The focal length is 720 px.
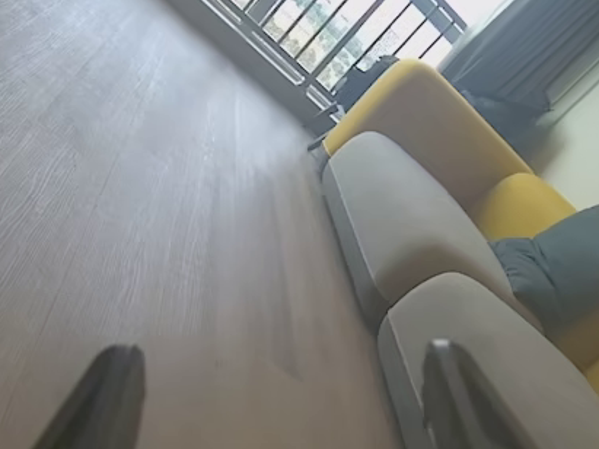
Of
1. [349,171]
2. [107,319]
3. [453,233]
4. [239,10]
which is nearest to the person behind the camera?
[107,319]

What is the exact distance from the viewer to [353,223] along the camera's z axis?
2207 mm

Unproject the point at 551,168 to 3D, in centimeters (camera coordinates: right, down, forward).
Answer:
(107.1, -23.8, 307.4)

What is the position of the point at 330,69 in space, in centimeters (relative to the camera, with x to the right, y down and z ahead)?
(14.5, -74.7, 353.8)

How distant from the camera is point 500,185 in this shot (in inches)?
107.94

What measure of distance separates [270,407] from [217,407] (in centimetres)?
14.3

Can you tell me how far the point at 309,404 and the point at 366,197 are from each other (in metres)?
1.023

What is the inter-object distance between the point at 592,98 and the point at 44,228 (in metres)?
2.674

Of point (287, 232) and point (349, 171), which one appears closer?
point (287, 232)

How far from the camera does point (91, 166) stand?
1.451 metres

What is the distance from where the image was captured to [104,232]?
1.295m

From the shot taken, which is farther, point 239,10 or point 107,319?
point 239,10

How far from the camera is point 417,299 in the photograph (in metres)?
1.736

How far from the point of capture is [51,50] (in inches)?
69.72

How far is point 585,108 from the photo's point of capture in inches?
124.27

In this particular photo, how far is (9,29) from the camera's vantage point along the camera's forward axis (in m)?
1.681

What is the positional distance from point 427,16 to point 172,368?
2.778 m

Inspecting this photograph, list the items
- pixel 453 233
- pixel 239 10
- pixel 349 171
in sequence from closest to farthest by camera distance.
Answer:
pixel 453 233 < pixel 349 171 < pixel 239 10

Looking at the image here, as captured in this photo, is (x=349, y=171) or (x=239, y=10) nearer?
(x=349, y=171)

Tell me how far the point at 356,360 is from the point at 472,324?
1.030 ft

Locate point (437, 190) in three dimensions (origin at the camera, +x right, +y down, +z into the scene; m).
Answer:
(0.449, -0.110, 2.355)

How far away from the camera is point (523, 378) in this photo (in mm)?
1333

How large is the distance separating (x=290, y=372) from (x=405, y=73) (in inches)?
64.69
